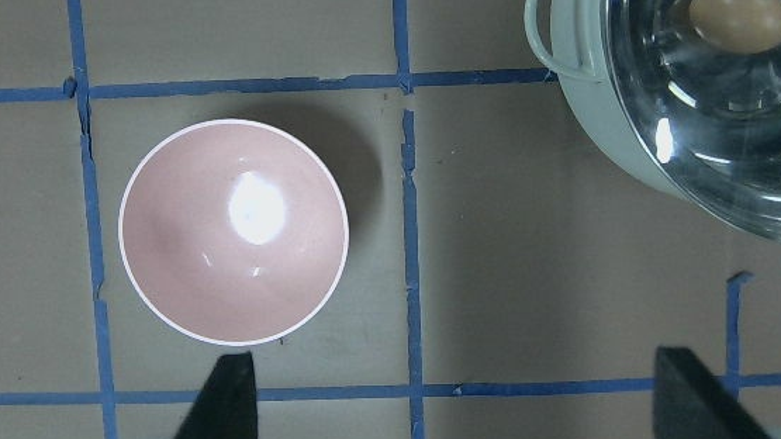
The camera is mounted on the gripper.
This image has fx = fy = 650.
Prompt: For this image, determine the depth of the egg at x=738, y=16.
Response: 38.1 cm

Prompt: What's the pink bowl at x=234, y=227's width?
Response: 14.7 cm

